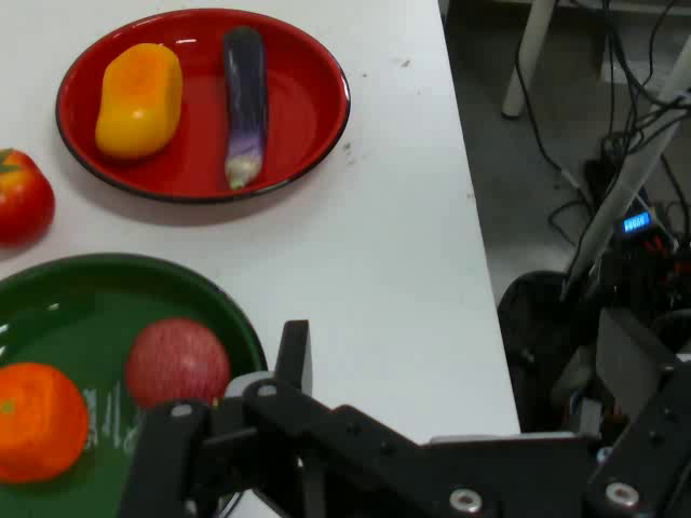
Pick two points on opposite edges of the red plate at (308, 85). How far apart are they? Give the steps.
Physical span ~ 23.9 cm
Opposite edges: (56, 105), (349, 105)
Span in the image = 349 - 56 = 293 px
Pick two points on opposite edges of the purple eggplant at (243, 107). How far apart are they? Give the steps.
Physical span ~ 3.3 cm
Opposite edges: (228, 108), (267, 107)
Span in the image = sqrt((267 - 228)**2 + (108 - 107)**2) = 39 px
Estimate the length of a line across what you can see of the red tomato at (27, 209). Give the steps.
Physical span ~ 6.2 cm
Opposite edges: (27, 157), (27, 243)
Span in the image = 243 - 157 = 86 px
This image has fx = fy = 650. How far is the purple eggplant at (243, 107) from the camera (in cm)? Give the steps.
Distance = focal length * physical span / span in the image = 650 * 3.3 / 39 = 55.0 cm
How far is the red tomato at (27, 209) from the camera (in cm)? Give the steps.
Distance = focal length * physical span / span in the image = 650 * 6.2 / 86 = 46.9 cm
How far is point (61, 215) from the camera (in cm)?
51.5
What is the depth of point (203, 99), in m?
0.607
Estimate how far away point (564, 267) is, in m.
1.231
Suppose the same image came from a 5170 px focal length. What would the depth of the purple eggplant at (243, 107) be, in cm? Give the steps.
Distance = focal length * physical span / span in the image = 5170 * 3.3 / 39 = 437.5 cm
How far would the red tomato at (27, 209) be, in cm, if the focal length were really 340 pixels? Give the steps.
Distance = focal length * physical span / span in the image = 340 * 6.2 / 86 = 24.5 cm
